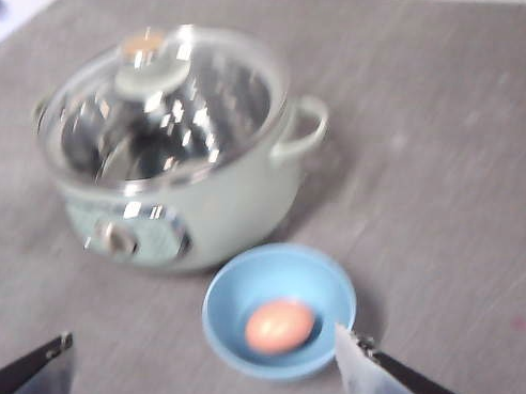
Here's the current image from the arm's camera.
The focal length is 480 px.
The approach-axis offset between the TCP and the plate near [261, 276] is 276 millimeters.
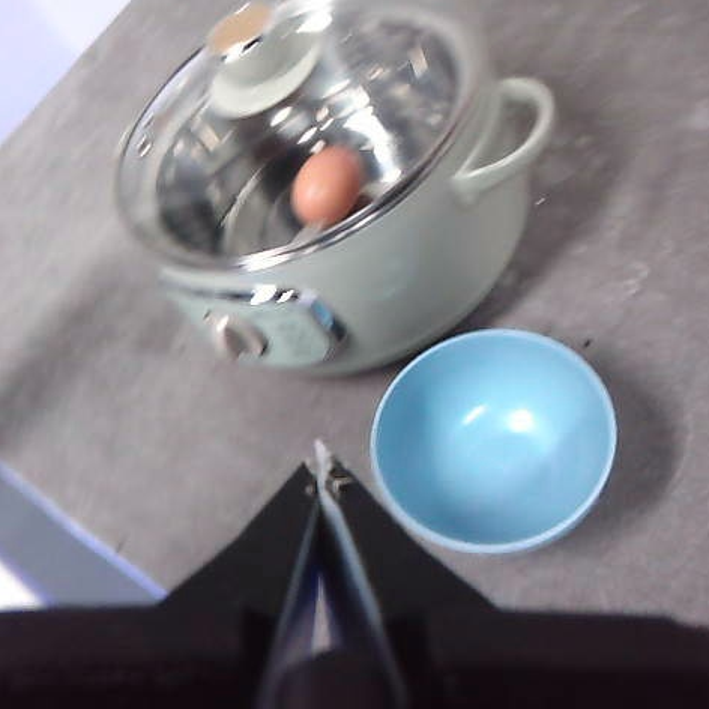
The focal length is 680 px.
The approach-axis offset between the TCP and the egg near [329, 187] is 331 millimeters.
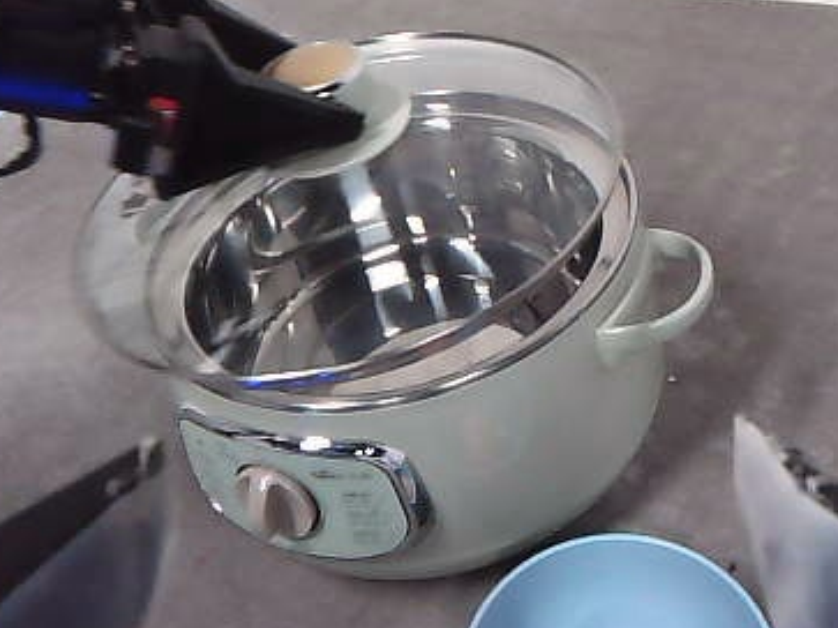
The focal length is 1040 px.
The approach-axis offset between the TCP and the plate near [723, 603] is 216 millimeters.
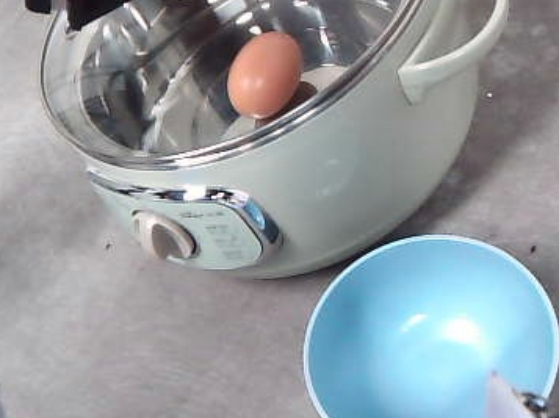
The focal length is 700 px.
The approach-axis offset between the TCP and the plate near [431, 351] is 220 millimeters.
